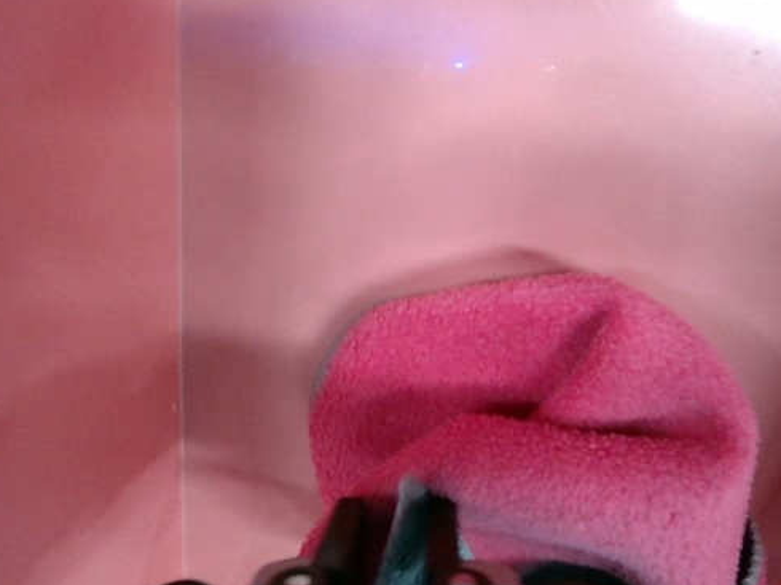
### lateral/vertical alignment correction for the bin near (x=70, y=247)
No need to be exact.
Slide 68 millimetres to the left and 77 millimetres up.

### how far is the hand from the cloth near (x=550, y=424) at the finger tips
No need to be exact.
Approximately 50 millimetres.

